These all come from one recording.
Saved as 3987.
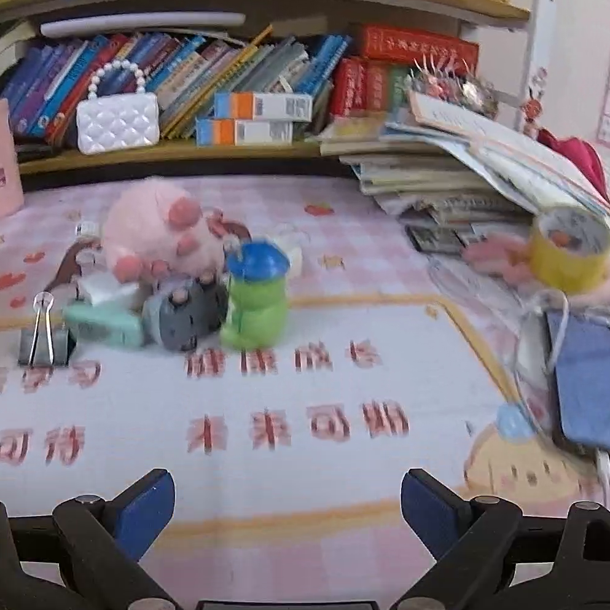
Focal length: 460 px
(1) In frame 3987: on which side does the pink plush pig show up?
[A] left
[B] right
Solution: [A] left
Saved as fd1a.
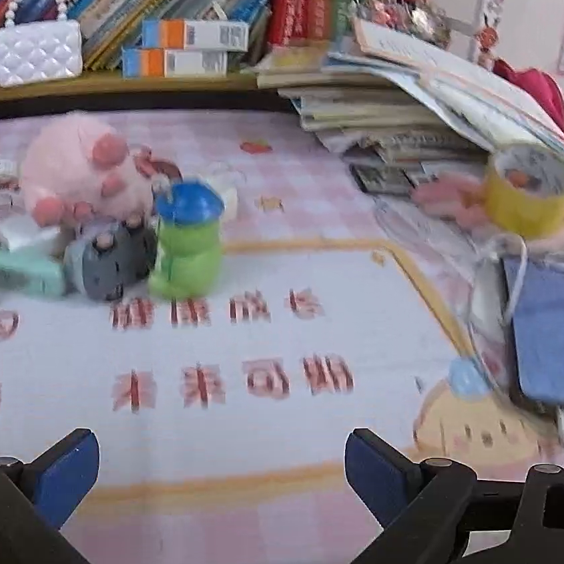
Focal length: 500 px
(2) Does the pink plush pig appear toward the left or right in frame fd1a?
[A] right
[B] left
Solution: [B] left
